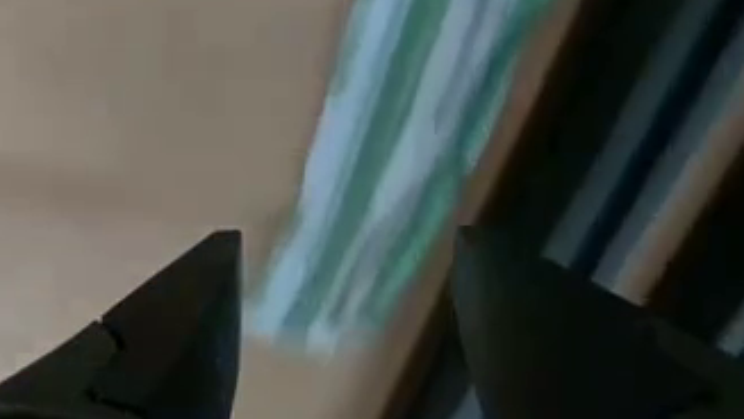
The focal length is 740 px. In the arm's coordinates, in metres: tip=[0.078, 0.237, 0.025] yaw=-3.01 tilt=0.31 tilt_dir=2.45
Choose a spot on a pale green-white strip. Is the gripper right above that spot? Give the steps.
Pale green-white strip: pixel (419, 112)
Where the gripper would land: (304, 155)
Offset right in the picture: about 0.021 m
Offset up in the picture: about 0.006 m
Picture right, in the arm's axes = (cos(yaw), sin(yaw)) = (cos(-3.01), sin(-3.01)) = (-0.991, -0.131)
Picture up, in the arm's axes = (-sin(yaw), cos(yaw)) = (0.131, -0.991)
Move = offset right * picture right + offset up * picture up = 0.021 * (-0.991, -0.131) + 0.006 * (0.131, -0.991) = (-0.020, -0.009) m
New position = tip + move = (0.078, 0.237) + (-0.020, -0.009) = (0.058, 0.228) m
Distance to move = sqrt((-0.020)^2 + (-0.009)^2) = 0.022 m
Lined up (within 0.02 m)? 0.022 >= 0.02, so no
